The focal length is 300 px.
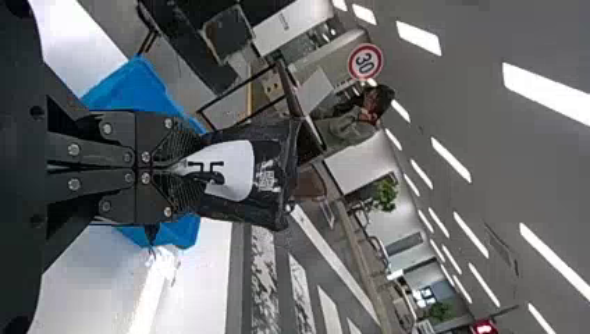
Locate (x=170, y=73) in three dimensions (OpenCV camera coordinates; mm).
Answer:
(-1220, -881, 2850)

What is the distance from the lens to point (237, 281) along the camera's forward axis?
2.108 metres

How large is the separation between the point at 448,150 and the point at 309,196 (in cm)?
315.0

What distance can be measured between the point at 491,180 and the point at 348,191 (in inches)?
162.89

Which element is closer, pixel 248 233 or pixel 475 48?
pixel 248 233

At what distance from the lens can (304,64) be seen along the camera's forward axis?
5991 mm

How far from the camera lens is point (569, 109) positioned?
2191 millimetres

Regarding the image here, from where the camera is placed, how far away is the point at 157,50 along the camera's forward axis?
9.298ft

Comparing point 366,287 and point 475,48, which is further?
point 366,287

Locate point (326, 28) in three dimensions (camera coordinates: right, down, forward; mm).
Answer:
(634, -3218, 7047)

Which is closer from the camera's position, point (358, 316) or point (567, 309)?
point (567, 309)

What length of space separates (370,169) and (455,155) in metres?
3.173

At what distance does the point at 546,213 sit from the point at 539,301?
1.846 m

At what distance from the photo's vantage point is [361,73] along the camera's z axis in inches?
143.32

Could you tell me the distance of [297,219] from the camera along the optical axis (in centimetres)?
427.6

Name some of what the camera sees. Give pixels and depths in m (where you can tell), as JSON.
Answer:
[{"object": "round sign", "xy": [365, 61], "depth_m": 3.580}, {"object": "white label", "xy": [237, 163]}]

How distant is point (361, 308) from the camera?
17.057ft

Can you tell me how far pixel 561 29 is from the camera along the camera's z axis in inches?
80.50
